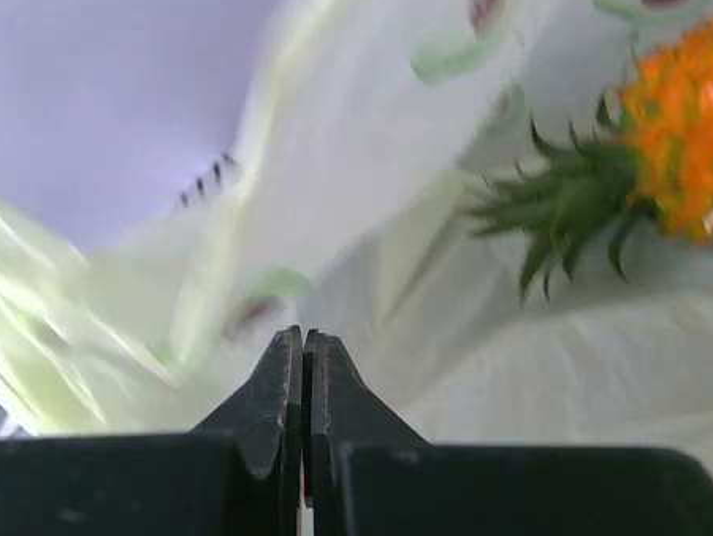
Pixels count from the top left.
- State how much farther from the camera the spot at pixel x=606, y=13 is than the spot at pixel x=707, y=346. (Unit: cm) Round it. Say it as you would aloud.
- eight centimetres
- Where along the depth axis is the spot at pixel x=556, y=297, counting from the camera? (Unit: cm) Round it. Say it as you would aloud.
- thirty-four centimetres
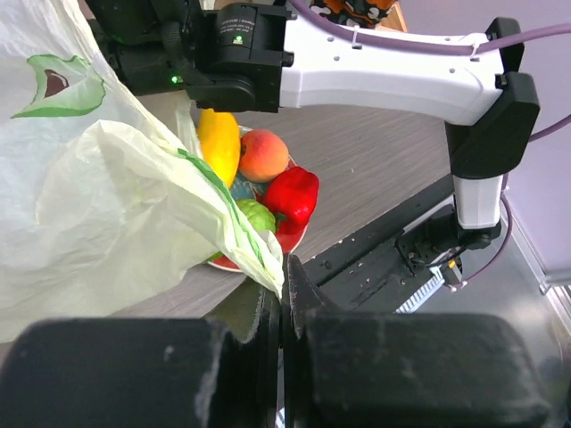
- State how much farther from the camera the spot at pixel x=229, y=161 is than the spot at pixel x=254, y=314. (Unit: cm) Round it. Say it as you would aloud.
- thirty-seven centimetres
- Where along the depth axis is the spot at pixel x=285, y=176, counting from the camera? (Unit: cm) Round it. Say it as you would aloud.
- forty-eight centimetres
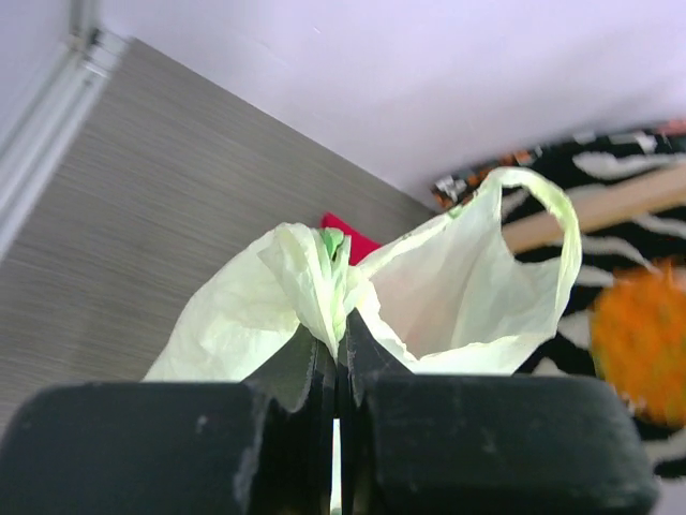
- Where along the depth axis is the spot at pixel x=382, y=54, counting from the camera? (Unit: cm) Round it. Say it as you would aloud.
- fifty-three centimetres
